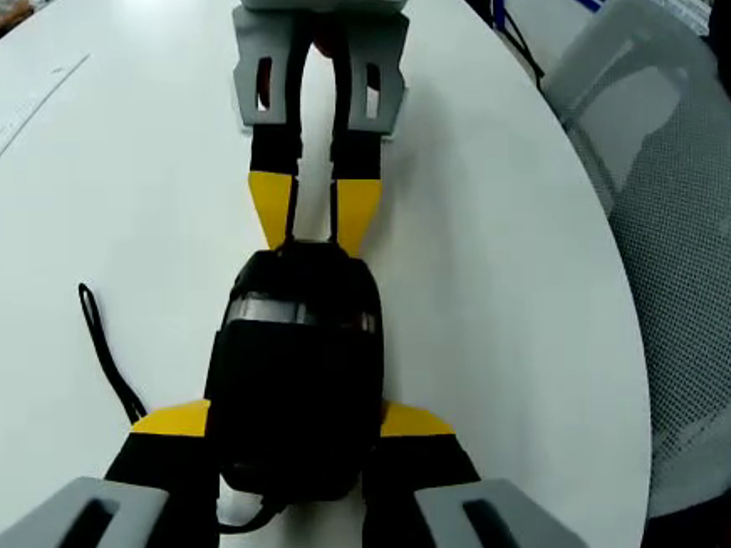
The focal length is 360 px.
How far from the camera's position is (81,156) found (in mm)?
230

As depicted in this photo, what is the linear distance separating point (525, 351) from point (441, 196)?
116 millimetres

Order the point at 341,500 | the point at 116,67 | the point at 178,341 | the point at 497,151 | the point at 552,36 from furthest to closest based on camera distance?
the point at 552,36, the point at 116,67, the point at 497,151, the point at 178,341, the point at 341,500

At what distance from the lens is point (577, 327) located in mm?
200

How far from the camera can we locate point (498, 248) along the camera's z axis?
222 millimetres

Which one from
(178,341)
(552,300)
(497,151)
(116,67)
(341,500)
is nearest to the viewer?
(341,500)

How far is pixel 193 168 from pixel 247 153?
0.137 feet

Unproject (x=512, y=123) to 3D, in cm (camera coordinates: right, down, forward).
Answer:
(14.5, -13.8, 30.0)

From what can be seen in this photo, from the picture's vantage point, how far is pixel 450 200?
23.8cm

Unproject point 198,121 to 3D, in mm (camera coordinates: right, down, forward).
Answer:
(-138, -130, 260)

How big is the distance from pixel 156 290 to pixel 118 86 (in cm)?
29.4

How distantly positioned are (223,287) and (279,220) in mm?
54

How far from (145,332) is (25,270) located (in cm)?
12.5

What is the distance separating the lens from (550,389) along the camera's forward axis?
7.02 inches

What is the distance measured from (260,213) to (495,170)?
188mm

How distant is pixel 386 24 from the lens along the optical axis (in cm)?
14.4

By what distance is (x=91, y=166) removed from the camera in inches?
8.86

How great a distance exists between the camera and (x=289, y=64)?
0.482 feet

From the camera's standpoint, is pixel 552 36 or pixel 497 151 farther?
pixel 552 36

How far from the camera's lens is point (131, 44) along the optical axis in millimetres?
352

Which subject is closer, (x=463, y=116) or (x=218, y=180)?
(x=218, y=180)

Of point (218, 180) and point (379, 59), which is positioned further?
point (218, 180)

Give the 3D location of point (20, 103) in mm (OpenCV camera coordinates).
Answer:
(-475, -240, 281)
